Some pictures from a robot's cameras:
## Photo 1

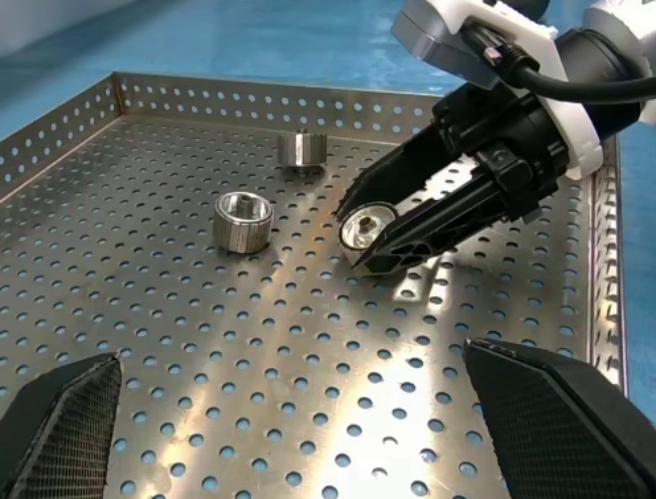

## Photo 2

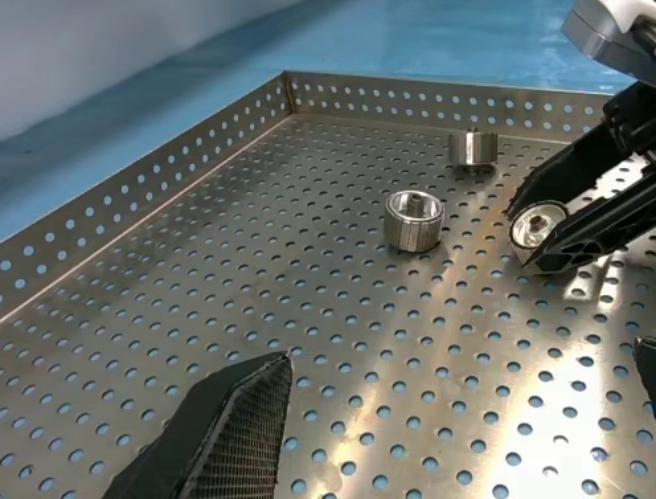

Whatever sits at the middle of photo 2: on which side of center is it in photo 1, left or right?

left

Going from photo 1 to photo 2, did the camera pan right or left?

left

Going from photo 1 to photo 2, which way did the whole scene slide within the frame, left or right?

right

